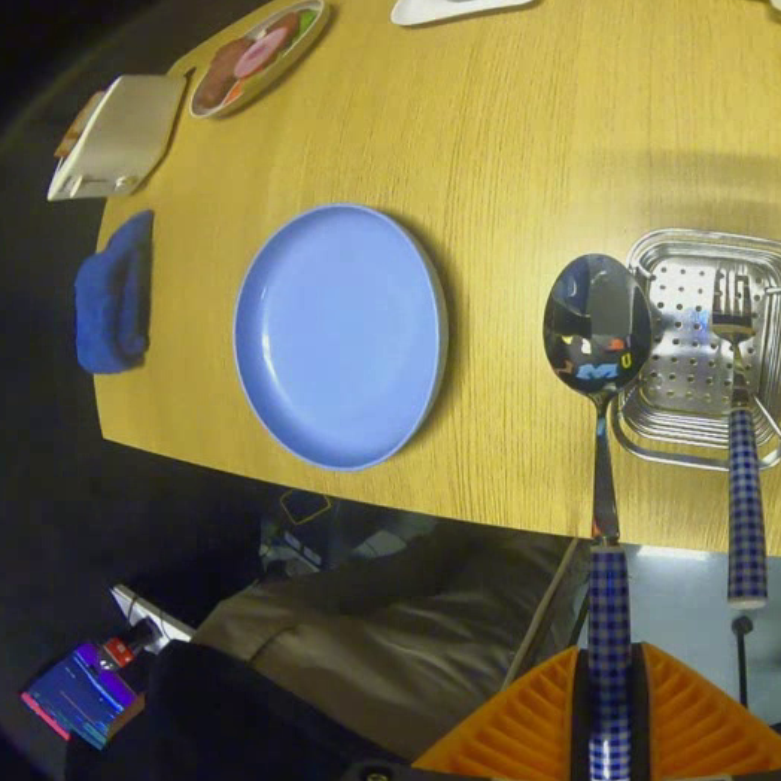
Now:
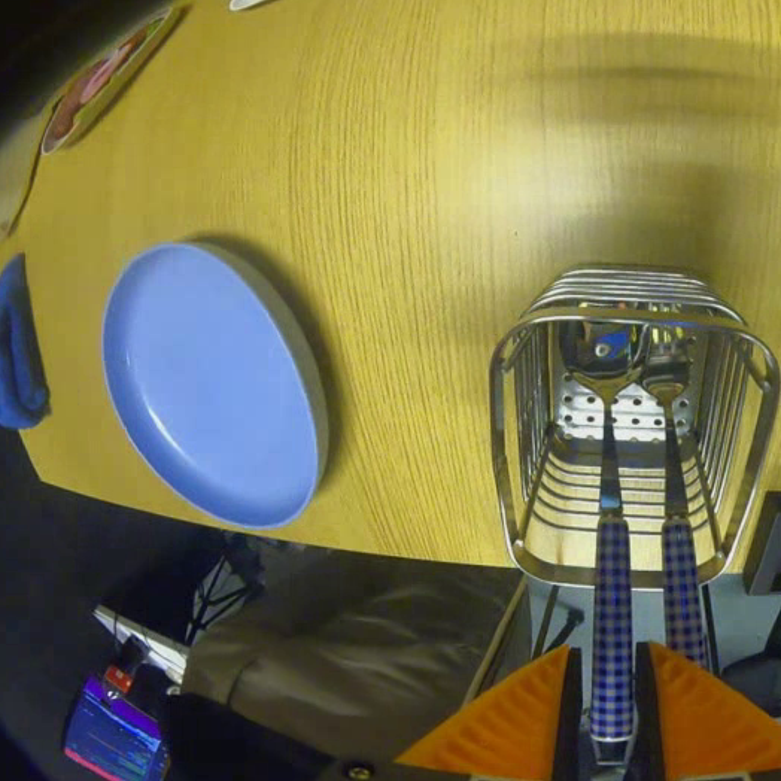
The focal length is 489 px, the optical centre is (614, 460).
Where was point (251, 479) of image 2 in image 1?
[348, 425]
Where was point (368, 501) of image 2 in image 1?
[456, 459]
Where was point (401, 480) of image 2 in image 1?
[493, 438]
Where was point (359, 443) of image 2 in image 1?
[464, 399]
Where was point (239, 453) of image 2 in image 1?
[343, 403]
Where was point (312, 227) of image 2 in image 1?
[463, 215]
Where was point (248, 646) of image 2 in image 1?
[289, 612]
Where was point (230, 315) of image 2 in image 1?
[374, 275]
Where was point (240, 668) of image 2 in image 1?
[276, 631]
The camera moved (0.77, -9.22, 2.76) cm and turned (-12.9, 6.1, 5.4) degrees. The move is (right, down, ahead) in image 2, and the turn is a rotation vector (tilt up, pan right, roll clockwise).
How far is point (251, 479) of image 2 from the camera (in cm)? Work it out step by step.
Same point in image 1: (348, 425)
Lens distortion: too large to triangulate
Depth by eye ~ 26.5 cm
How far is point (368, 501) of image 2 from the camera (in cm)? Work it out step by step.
Same point in image 1: (456, 459)
Lens distortion: too large to triangulate
Depth by eye ~ 28.5 cm
